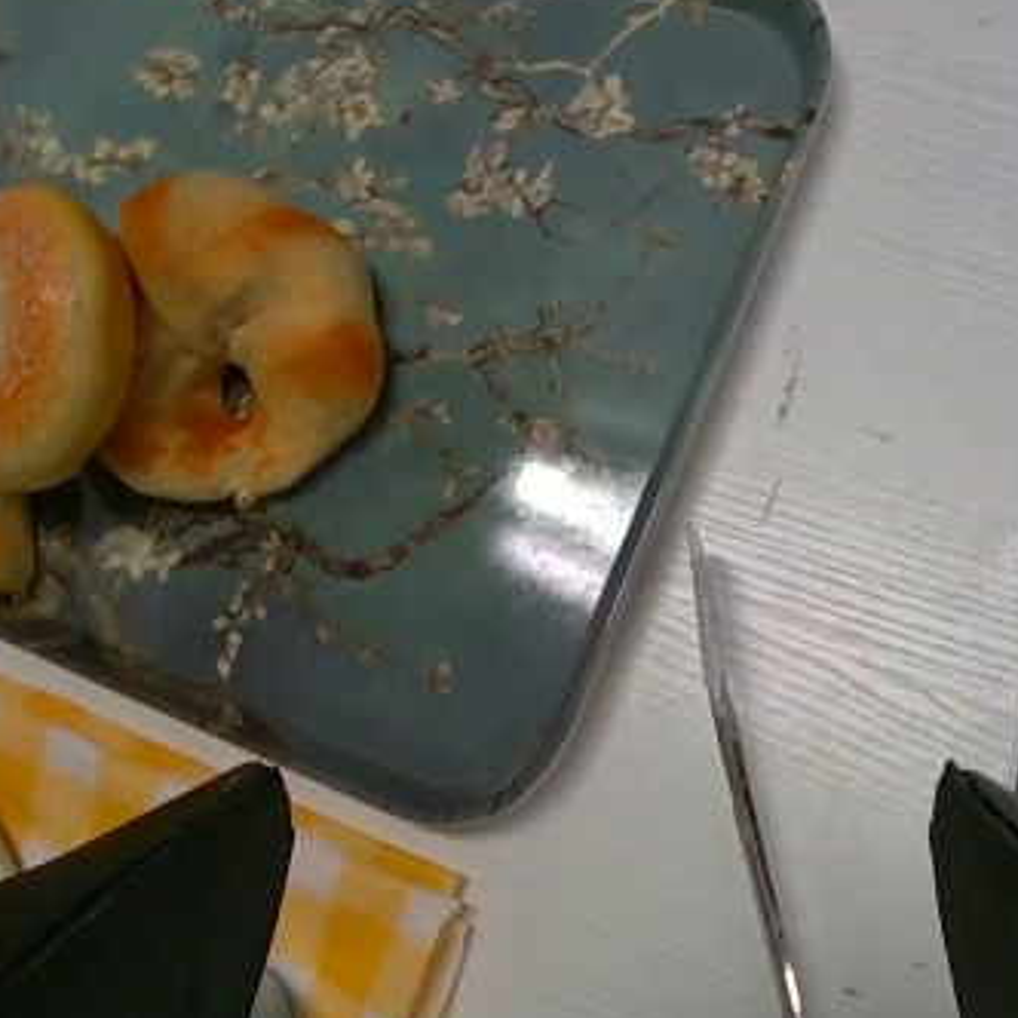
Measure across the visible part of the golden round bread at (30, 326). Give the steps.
Real size ~ 9.5 cm
Edges: (6, 488), (51, 188)
Size in pixels = sqrt((51 - 6)**2 + (488 - 188)**2) = 303 px
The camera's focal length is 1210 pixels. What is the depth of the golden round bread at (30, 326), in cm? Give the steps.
Distance from the camera = focal length * real size / size in pixels = 1210 * 9.5 / 303 = 37.9 cm
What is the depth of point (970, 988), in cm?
13.3
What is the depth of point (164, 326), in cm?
39.4
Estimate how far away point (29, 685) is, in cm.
43.7
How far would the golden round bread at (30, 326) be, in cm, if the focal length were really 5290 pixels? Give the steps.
Distance from the camera = focal length * real size / size in pixels = 5290 * 9.5 / 303 = 165.9 cm
